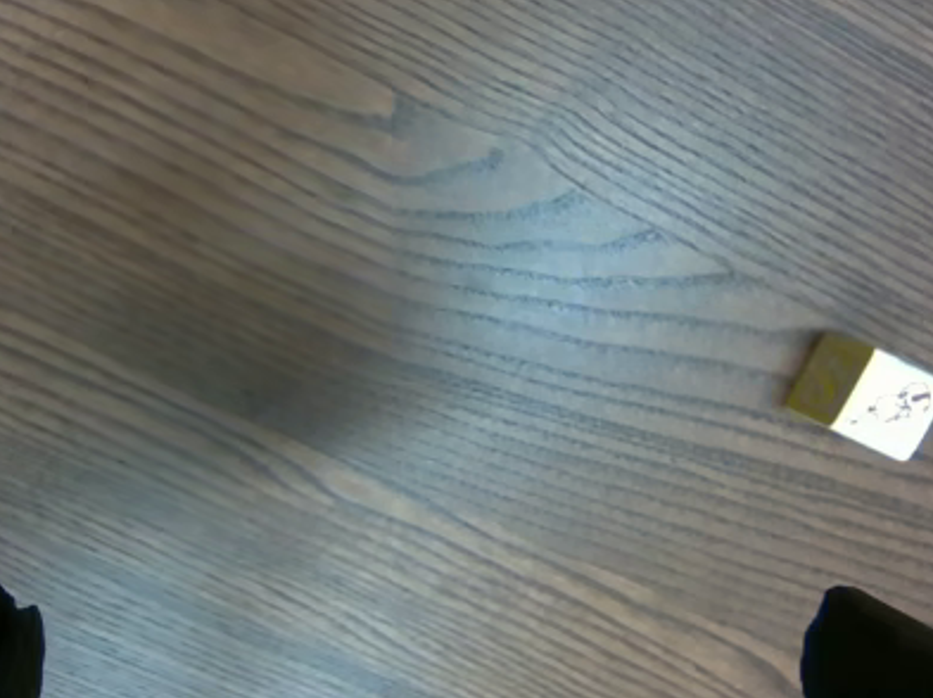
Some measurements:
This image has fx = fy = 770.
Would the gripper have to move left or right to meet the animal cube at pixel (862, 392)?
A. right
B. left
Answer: A
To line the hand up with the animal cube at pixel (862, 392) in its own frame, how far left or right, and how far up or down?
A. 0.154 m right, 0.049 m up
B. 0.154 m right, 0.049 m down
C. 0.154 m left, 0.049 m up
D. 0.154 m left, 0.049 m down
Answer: B
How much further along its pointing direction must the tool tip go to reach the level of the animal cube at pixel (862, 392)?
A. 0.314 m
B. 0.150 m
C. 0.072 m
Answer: B
